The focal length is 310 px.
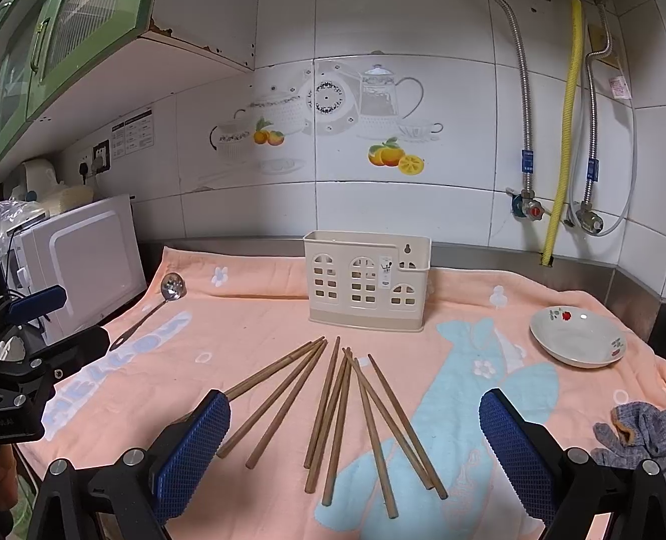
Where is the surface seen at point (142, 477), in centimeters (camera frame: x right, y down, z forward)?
(-5.0, 5.0, 5.3)

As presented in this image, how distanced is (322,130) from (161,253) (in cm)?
47.4

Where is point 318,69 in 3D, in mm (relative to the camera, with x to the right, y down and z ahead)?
(-32, -378, 491)

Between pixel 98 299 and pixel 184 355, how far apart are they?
11.54 inches

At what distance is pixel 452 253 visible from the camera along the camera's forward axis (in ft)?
1.736

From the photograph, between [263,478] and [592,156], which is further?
[592,156]

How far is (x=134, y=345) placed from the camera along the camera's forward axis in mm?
454

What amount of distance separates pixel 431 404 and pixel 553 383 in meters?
0.187

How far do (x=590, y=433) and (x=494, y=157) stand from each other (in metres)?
0.464

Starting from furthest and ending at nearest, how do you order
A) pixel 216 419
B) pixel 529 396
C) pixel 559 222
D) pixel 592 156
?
pixel 559 222 > pixel 592 156 > pixel 529 396 > pixel 216 419

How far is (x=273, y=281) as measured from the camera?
1.952 ft

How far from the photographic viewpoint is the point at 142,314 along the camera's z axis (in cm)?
55.9

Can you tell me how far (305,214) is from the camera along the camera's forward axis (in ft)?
1.960

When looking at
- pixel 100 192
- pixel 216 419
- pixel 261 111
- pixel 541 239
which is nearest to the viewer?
pixel 216 419

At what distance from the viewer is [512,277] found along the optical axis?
501 mm

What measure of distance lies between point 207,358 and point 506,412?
0.428 m

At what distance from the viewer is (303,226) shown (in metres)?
0.605

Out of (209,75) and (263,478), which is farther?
(209,75)

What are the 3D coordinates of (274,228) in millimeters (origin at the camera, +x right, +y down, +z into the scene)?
(-120, -85, 621)

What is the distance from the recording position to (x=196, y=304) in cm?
59.9

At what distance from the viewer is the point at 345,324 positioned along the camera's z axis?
1.640 ft

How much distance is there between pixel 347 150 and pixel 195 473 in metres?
0.547

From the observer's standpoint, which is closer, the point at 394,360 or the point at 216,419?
the point at 216,419
